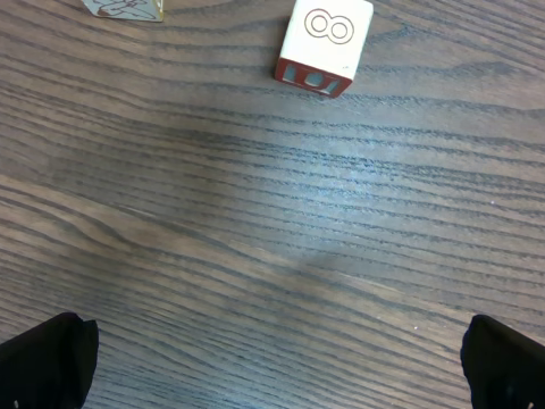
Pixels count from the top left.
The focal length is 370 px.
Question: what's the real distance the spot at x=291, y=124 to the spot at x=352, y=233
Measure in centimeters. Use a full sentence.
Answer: distance from the spot at x=291, y=124 to the spot at x=352, y=233 is roughly 5.9 cm

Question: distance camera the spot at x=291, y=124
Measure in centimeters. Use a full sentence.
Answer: The photo places the spot at x=291, y=124 at a depth of 17.2 cm.

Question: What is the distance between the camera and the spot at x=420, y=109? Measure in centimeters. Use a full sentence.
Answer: The z-distance from the camera to the spot at x=420, y=109 is 17.7 cm.

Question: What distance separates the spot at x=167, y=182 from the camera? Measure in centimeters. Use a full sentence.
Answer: The z-distance from the camera to the spot at x=167, y=182 is 16.9 cm.

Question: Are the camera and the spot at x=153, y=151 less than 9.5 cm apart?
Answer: No

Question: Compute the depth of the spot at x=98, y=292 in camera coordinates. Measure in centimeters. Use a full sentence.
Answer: The spot at x=98, y=292 is at a depth of 16.7 cm.

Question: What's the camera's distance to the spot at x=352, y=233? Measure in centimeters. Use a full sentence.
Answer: The spot at x=352, y=233 has a depth from the camera of 17.6 cm.

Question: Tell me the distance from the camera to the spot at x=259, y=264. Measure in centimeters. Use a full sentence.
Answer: From where the picture was taken, the spot at x=259, y=264 is about 17.3 cm away.

